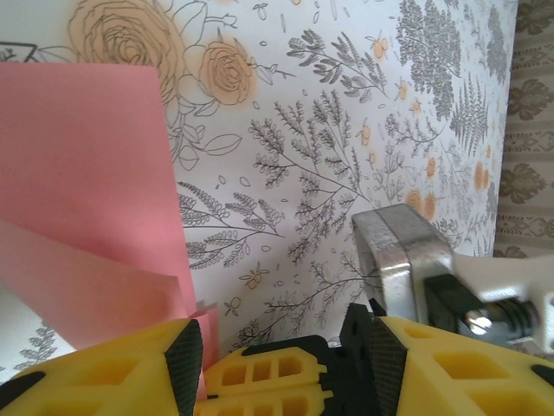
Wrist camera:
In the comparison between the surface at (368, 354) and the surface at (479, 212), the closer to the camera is the surface at (368, 354).
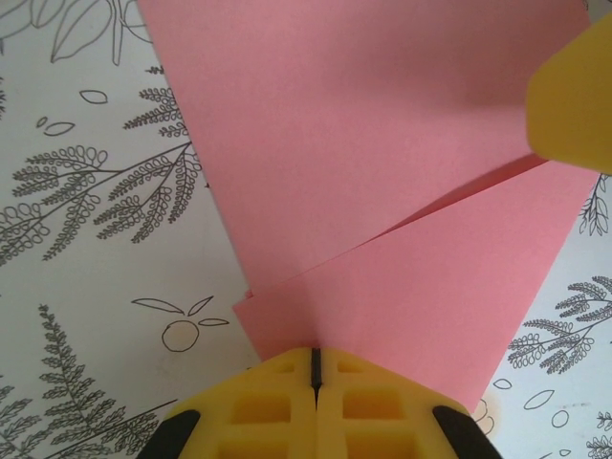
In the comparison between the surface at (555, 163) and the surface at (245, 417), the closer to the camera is the surface at (245, 417).
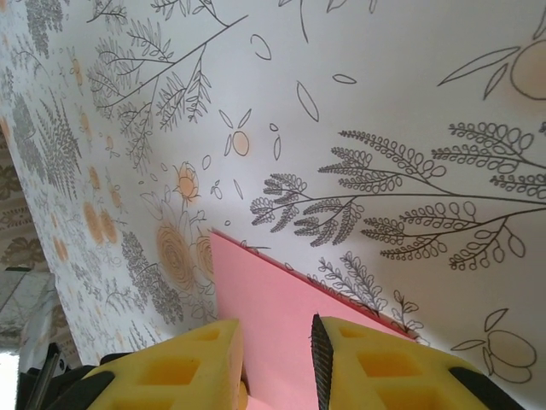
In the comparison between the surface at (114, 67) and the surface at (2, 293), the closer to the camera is the surface at (2, 293).
